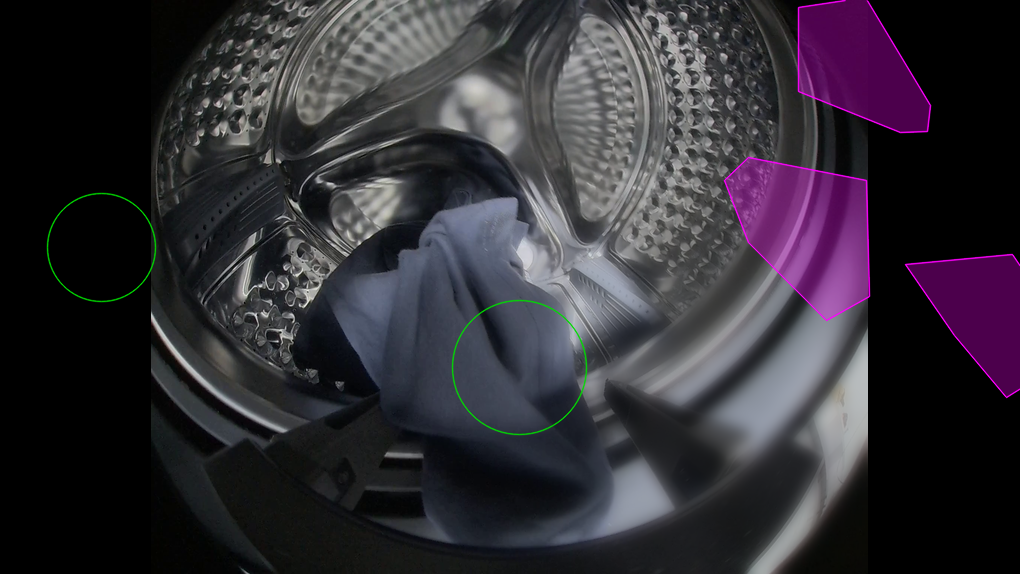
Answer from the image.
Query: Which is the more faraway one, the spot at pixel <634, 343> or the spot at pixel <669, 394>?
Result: The spot at pixel <634, 343>
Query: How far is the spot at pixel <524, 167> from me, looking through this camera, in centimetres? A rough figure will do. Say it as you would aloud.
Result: Nineteen centimetres
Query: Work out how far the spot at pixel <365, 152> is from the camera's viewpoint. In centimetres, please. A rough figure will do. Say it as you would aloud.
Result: Fifteen centimetres
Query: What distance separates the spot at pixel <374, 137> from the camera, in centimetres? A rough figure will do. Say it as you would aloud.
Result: Fourteen centimetres
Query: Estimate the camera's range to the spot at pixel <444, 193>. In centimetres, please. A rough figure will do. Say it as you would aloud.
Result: Twenty-one centimetres
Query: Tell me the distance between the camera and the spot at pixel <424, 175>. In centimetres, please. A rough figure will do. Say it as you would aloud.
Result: Nineteen centimetres
